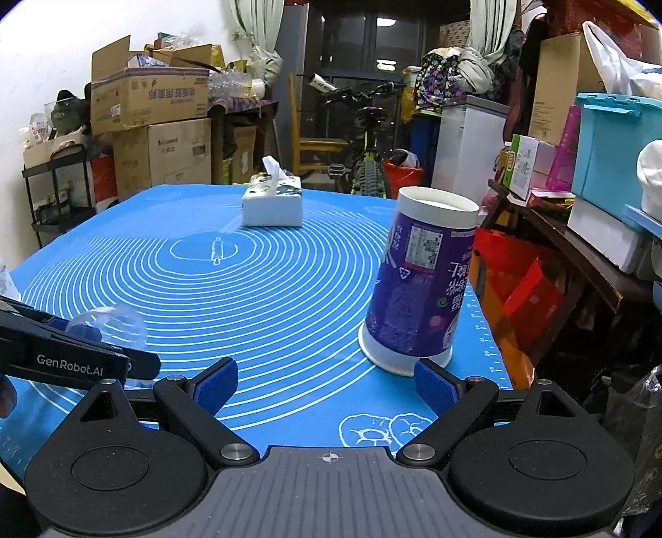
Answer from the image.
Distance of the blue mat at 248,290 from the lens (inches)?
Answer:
I'd estimate 11.9 in.
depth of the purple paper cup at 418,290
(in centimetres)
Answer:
Roughly 19.1 cm.
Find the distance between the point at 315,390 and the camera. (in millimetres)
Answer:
203 mm, roughly.
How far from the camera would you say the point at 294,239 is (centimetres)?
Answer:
Its depth is about 41.8 cm.
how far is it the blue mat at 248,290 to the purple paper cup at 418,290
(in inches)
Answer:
It comes to 7.0 in.
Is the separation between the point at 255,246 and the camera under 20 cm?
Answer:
no
